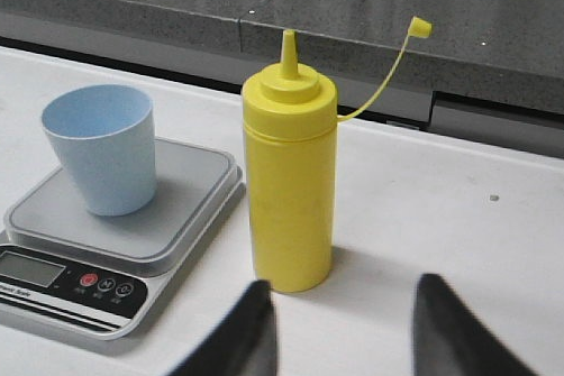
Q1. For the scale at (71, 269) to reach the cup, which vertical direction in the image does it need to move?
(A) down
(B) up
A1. B

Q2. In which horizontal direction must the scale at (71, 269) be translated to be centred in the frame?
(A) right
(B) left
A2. A

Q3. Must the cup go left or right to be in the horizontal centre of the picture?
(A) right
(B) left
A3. A

